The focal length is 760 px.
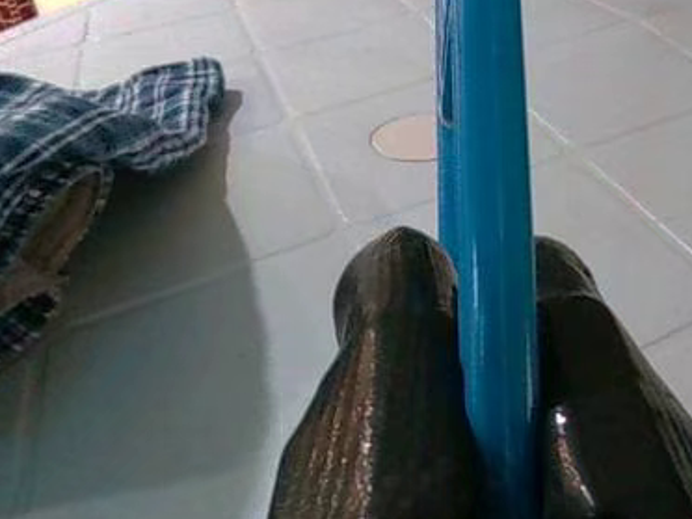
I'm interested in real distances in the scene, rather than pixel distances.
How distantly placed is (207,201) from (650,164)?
0.191 meters

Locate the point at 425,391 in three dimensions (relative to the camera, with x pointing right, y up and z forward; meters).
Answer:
(0.007, -0.011, 0.063)

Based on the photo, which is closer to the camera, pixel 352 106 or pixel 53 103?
pixel 53 103

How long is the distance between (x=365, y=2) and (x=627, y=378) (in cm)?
52.3

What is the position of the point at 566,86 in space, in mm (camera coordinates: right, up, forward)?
(116, 91, 390)

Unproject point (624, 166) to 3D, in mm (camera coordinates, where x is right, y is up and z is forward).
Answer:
(119, 40, 317)

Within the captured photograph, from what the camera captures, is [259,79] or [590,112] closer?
[590,112]

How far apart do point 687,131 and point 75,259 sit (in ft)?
0.887

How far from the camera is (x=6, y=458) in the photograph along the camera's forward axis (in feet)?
0.735

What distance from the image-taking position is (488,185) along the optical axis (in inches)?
2.79

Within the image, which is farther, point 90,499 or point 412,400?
point 90,499

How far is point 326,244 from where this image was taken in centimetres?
29.3

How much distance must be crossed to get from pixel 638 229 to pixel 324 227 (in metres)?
0.121

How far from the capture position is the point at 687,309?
0.239 meters

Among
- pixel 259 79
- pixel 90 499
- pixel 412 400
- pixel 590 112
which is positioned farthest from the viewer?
pixel 259 79

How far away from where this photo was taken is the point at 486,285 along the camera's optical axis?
0.067 m

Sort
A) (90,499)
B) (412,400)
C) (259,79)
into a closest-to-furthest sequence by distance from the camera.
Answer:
(412,400) → (90,499) → (259,79)

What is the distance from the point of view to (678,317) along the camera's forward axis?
0.236 m

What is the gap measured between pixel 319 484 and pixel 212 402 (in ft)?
0.587

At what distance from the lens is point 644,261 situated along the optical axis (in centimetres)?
26.1

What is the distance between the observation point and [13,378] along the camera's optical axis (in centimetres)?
25.2

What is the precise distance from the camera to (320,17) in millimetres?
530
